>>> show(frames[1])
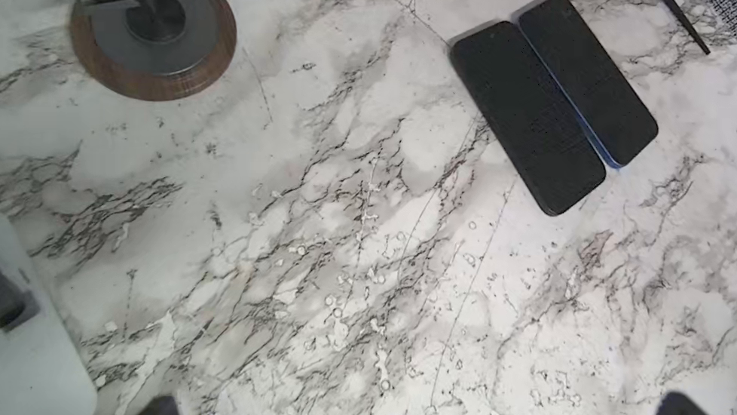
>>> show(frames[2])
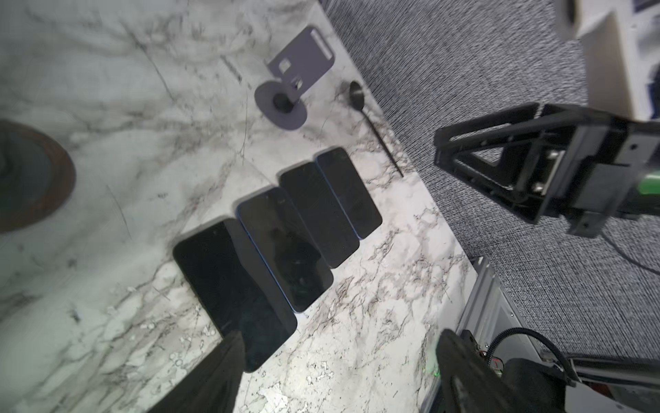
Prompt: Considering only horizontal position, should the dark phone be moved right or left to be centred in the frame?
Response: right

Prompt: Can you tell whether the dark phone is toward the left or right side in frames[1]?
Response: right

